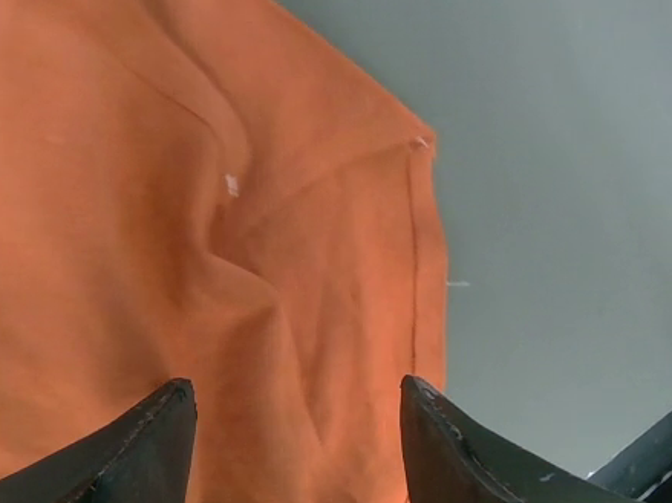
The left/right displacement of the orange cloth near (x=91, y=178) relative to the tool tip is 55 mm to the left.
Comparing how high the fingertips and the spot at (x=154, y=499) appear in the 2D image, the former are higher.
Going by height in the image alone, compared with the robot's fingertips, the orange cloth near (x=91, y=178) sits higher.
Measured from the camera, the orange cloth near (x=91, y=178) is 160 mm away.
